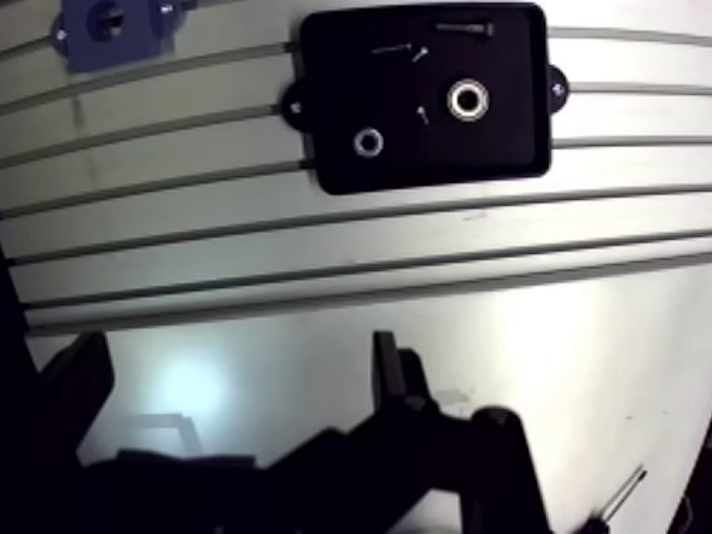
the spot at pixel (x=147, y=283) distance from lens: 49 centimeters
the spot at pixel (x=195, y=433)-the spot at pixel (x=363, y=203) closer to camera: the spot at pixel (x=363, y=203)
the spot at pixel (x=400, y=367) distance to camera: 14 centimeters
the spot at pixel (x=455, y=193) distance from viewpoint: 47 centimeters
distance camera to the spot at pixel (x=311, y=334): 50 centimeters
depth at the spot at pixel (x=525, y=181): 47 centimeters
